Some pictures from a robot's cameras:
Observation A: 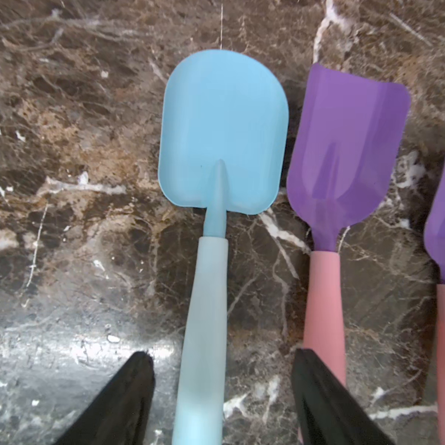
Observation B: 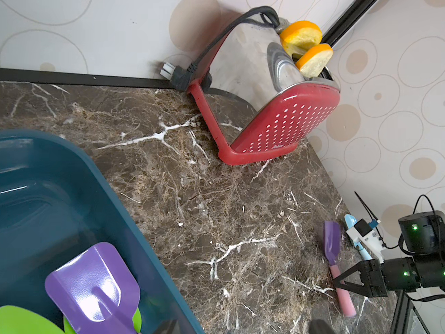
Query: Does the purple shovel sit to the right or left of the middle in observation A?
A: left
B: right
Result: B: right
